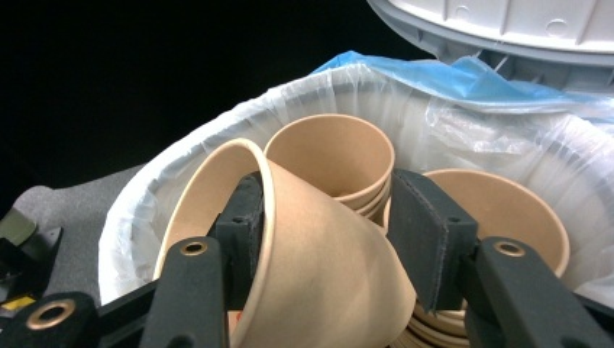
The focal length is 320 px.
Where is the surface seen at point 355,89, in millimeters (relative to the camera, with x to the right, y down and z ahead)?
(34, -57, 214)

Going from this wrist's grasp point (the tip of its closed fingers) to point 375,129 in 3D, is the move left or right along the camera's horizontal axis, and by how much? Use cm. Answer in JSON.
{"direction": "right", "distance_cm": 3.3}

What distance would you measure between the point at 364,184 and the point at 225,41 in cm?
50.1

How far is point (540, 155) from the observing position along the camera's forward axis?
0.512ft

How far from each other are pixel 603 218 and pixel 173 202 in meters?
0.197

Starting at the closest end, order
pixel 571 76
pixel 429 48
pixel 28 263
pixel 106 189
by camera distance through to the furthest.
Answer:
pixel 571 76 → pixel 429 48 → pixel 28 263 → pixel 106 189

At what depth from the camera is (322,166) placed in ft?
0.706

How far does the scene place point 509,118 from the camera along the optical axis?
0.161m

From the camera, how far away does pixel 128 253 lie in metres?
0.126

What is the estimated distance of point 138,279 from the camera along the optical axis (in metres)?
0.119

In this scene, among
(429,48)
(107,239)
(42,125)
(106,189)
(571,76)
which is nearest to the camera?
(107,239)

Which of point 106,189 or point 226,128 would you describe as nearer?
point 226,128

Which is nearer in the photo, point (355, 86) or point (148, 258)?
point (148, 258)

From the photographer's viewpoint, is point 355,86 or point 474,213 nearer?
point 474,213

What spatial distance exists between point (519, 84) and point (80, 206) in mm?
1453

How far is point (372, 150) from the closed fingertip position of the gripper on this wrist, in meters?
0.089

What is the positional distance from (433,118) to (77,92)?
2.171ft

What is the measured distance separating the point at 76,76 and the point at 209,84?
0.234 metres

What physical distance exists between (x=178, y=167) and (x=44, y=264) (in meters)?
1.200

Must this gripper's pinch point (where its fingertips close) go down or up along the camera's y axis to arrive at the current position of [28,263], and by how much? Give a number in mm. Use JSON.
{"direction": "down", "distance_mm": 285}

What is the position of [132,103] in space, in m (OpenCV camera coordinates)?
(-0.359, -0.145, 0.648)

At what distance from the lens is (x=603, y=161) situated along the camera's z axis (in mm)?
131

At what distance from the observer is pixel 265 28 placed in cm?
58.8

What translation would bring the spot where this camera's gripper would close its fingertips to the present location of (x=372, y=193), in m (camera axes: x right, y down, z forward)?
(0.025, 0.003, 0.046)

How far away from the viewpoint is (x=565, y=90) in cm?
15.6

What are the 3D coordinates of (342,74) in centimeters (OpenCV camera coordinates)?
(2.4, -6.6, 21.1)

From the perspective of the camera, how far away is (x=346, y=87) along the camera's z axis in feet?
0.698
